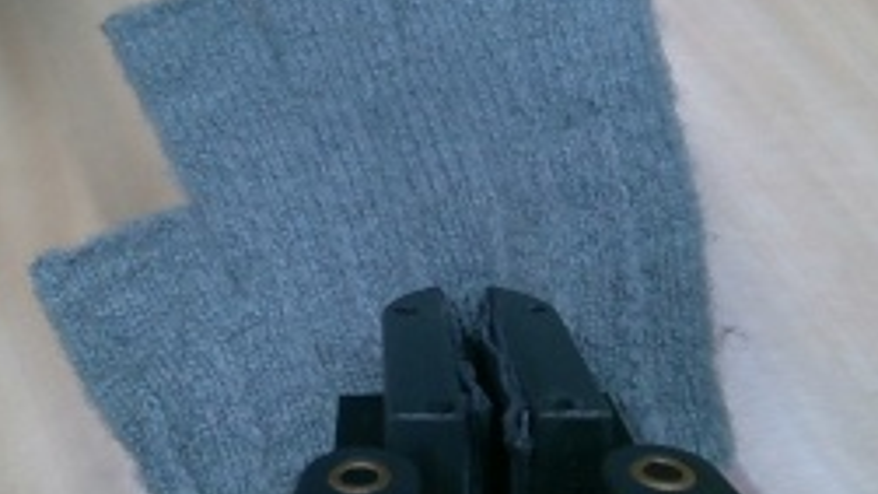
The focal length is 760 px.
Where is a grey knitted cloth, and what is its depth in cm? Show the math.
Pixel: (400, 85)
Endpoints: (54, 318), (684, 157)
Apparent size = √((684 - 54)² + (318 - 157)²) = 650 px
Physical size ≈ 8.9 cm
Depth = focal length · physical size / apparent size = 760 · 8.9 / 650 = 10.4 cm
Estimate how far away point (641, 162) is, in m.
0.11
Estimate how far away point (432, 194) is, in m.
0.11
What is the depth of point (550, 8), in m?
0.12
